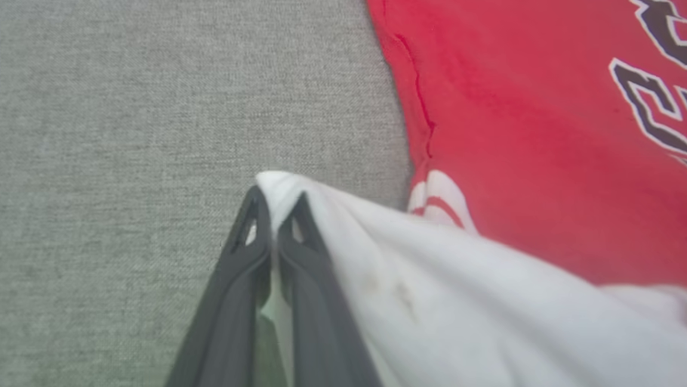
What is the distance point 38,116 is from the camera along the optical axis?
0.116m

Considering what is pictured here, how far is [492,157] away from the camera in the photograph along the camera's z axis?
0.450ft

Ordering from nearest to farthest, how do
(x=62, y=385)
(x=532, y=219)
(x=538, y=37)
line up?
(x=62, y=385) → (x=532, y=219) → (x=538, y=37)

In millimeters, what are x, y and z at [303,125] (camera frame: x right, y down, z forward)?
(-14, -25, 132)

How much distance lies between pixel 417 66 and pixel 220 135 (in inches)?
3.26

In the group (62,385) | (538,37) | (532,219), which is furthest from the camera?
(538,37)

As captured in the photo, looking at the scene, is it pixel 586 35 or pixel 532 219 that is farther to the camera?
pixel 586 35

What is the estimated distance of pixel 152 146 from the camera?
0.389 ft

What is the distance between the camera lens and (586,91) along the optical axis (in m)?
0.160

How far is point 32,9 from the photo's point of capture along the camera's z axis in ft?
0.447

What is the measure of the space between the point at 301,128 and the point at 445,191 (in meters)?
0.053

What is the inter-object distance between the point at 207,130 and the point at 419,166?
0.075m

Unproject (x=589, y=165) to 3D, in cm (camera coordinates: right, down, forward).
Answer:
(8.8, -1.0, 14.2)

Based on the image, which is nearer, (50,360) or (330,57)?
(50,360)

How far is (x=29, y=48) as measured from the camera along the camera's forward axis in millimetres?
127

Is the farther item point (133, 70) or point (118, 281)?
point (133, 70)

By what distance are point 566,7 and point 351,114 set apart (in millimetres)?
131

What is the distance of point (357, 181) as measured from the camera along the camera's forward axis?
0.126 metres

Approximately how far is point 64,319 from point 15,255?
0.026 metres

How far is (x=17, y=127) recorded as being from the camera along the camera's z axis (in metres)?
0.113

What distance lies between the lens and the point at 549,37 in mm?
173

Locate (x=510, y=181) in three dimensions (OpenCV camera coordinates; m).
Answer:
(0.057, -0.005, 0.134)

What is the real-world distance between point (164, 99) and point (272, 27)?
0.056 m
